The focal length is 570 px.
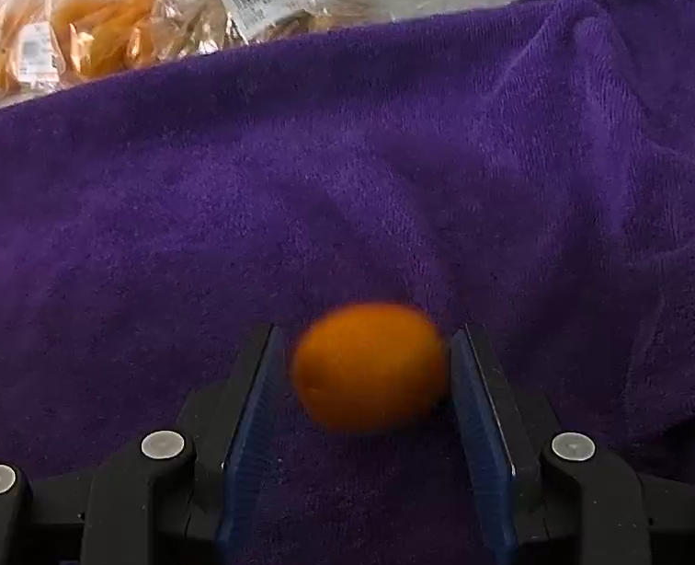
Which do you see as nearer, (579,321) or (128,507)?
(128,507)

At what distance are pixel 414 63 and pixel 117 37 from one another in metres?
0.176

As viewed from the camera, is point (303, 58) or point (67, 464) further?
point (303, 58)

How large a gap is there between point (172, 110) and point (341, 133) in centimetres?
7.5

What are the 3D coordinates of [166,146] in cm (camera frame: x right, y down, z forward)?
(-7.7, -5.6, 22.8)

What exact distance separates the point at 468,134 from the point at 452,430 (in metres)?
0.106

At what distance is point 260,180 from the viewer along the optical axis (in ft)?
0.674

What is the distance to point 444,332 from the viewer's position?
144mm

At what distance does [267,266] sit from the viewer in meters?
0.181

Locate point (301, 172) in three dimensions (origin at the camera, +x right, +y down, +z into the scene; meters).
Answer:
(-0.017, -0.039, 0.201)

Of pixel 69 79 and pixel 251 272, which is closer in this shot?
pixel 251 272

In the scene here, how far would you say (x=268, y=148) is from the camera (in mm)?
213

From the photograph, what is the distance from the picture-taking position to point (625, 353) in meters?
0.130

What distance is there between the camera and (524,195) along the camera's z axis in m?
0.173

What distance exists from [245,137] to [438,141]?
7.8cm

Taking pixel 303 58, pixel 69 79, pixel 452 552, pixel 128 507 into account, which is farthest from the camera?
pixel 69 79

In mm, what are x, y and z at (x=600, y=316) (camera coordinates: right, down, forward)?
(67, 11, 141)

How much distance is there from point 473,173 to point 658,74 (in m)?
0.081

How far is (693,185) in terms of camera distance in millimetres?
121

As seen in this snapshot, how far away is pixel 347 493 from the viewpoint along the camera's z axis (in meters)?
0.134

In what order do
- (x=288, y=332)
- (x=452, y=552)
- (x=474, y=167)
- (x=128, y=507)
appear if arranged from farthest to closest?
1. (x=474, y=167)
2. (x=288, y=332)
3. (x=452, y=552)
4. (x=128, y=507)

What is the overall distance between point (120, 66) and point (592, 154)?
0.811ft

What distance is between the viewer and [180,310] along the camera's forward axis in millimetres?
179
